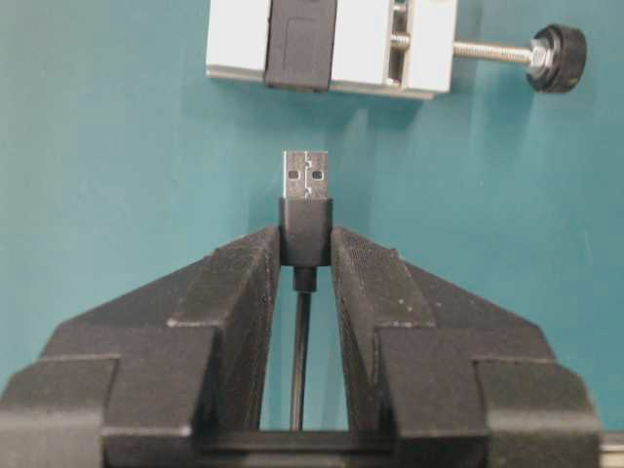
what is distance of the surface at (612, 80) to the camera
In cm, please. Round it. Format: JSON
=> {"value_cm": 19}
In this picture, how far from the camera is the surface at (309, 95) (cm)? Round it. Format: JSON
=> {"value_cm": 18}
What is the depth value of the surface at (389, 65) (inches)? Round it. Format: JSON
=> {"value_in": 6}
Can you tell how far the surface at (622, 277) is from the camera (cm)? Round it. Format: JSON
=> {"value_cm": 20}
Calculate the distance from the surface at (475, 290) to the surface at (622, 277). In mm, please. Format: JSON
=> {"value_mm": 48}
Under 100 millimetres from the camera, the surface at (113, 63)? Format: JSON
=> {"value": false}
